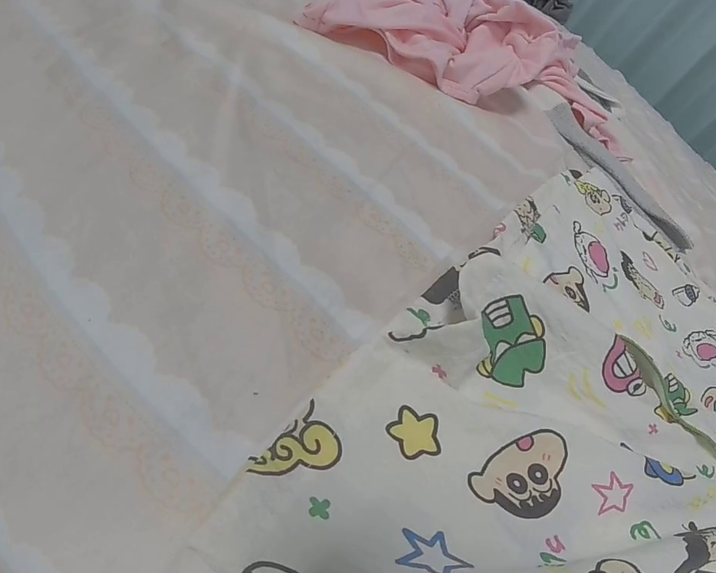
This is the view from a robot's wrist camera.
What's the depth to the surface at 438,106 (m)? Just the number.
0.337
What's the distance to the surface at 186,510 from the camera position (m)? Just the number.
0.119
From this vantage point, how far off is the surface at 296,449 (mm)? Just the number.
139
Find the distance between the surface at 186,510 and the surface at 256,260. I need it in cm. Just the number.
10.6
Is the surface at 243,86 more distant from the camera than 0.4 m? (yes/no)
no
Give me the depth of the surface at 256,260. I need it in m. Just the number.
0.186
